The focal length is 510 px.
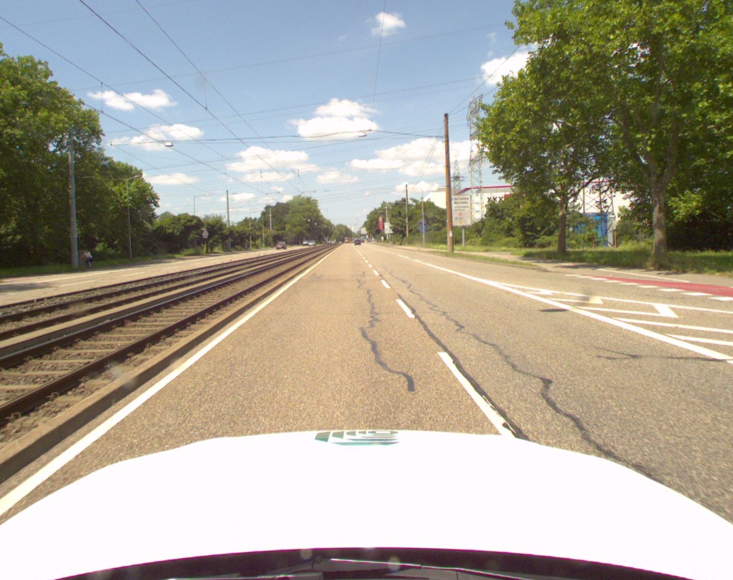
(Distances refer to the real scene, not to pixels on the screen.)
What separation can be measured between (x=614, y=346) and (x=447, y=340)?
2.26 meters

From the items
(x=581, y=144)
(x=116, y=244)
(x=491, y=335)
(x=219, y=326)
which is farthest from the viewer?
(x=116, y=244)

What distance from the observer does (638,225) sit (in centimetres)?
3853

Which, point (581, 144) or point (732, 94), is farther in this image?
point (581, 144)

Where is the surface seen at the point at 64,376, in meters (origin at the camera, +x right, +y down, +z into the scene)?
(-3.88, 1.08, 6.58)

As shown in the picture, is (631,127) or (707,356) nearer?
(707,356)

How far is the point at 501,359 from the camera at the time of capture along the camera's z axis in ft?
21.6

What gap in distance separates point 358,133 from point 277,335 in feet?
93.6

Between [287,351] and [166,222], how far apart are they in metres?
66.8

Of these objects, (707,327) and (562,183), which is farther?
(562,183)

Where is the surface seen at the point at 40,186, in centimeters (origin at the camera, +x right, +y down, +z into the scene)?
(-2602, -818, 3925)

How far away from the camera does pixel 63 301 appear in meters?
14.9

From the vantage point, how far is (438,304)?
471 inches

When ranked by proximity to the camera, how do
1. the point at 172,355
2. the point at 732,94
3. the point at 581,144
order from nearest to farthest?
the point at 172,355 < the point at 732,94 < the point at 581,144

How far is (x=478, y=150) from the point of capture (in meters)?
30.8

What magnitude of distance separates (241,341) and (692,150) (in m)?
23.4

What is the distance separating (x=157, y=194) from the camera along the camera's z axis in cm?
5677

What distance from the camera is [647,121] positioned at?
2233cm

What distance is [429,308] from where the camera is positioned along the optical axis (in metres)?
11.3

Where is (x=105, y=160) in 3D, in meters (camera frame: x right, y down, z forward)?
(-24.52, -11.99, 46.02)

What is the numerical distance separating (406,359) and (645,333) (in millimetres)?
4135

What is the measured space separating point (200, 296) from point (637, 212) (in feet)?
113

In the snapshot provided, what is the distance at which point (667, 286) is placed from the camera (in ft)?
49.0
